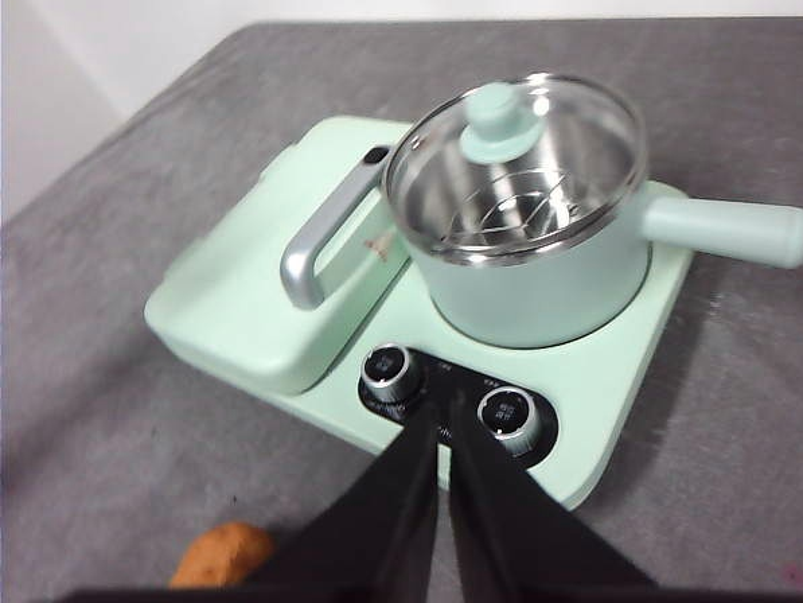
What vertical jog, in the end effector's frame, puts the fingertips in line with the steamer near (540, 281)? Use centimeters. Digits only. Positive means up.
-4.9
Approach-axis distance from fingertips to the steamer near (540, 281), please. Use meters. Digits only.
0.201
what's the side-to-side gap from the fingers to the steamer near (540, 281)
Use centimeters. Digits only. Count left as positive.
-5.3
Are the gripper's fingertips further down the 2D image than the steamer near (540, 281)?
yes
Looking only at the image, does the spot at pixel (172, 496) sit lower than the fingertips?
yes
